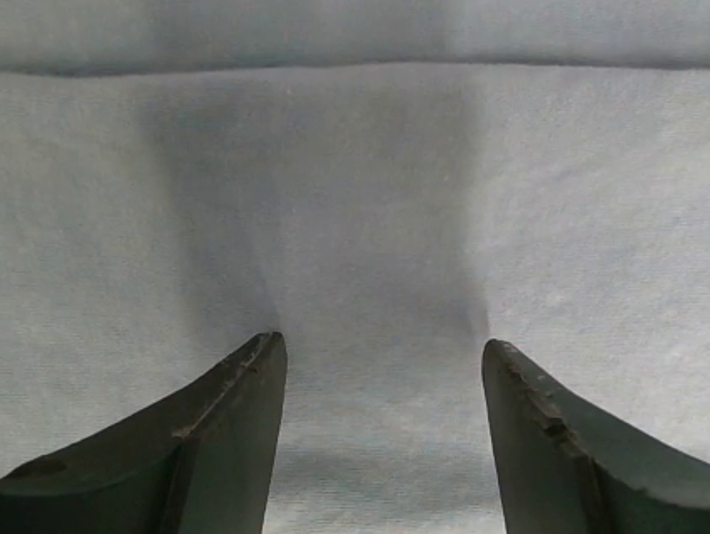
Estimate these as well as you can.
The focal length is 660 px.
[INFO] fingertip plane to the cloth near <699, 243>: 0.03 m.
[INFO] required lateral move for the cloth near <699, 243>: Right.
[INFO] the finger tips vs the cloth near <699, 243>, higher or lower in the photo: Lower.
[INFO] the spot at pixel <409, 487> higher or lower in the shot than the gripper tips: Lower.
